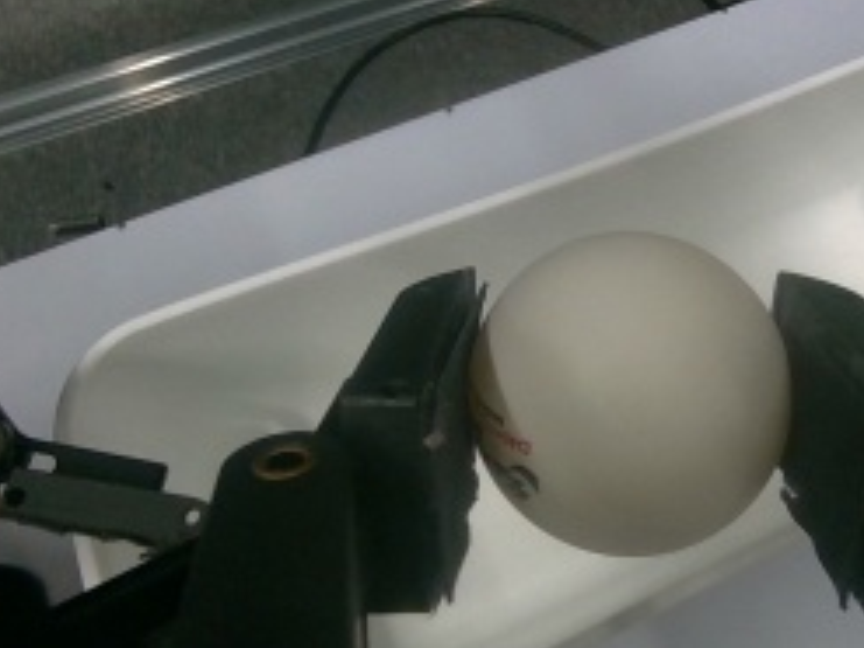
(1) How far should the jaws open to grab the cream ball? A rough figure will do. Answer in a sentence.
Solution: Measured across, the cream ball comes to 4 centimeters.
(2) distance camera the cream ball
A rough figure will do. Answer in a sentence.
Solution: The depth at the cream ball is 8 centimeters.
